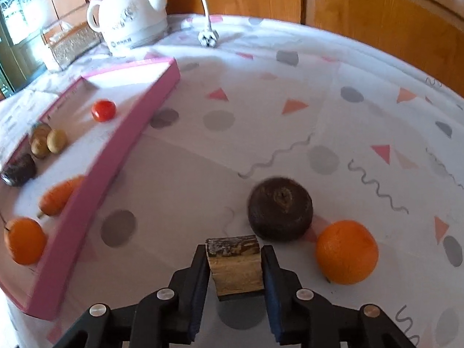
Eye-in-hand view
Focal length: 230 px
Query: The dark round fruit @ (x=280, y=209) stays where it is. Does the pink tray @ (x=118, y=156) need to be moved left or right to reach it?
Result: Right.
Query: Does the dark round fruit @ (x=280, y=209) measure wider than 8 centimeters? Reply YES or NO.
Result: NO.
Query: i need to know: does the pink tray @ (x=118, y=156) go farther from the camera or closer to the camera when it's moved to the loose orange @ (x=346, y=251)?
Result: Closer.
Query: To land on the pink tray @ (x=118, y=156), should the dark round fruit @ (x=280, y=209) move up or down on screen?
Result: Up.
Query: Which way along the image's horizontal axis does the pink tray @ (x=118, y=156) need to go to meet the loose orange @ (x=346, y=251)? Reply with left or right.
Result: Right.
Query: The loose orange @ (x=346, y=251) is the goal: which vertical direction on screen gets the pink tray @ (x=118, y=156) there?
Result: Down.
